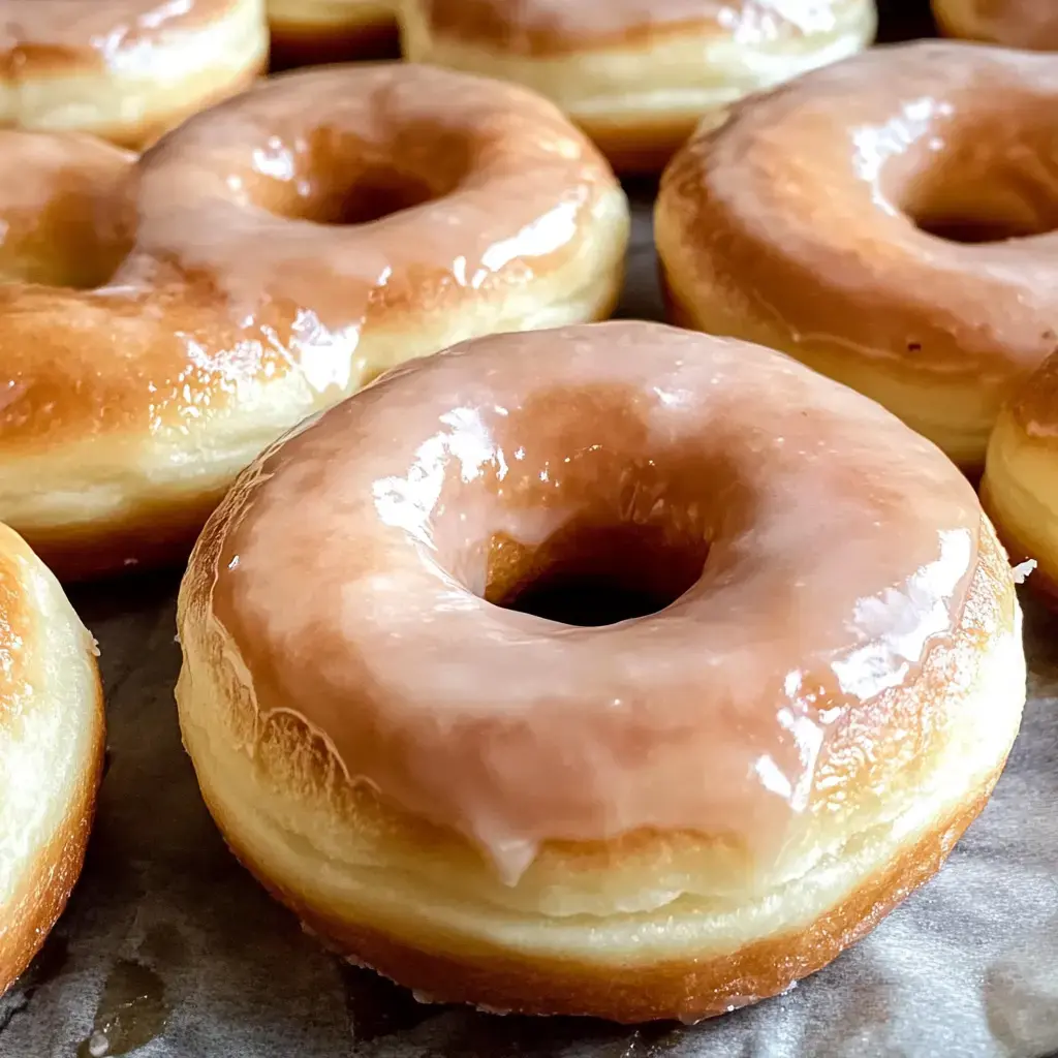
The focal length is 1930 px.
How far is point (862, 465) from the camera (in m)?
0.230
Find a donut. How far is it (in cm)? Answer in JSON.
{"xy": [615, 716], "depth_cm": 20.1}
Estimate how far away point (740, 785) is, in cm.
19.8
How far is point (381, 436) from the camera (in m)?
0.238
